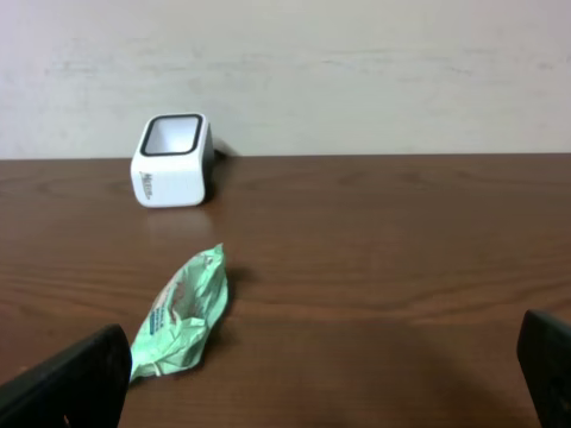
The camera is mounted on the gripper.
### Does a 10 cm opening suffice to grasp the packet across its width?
yes

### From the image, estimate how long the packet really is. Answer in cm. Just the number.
10.9

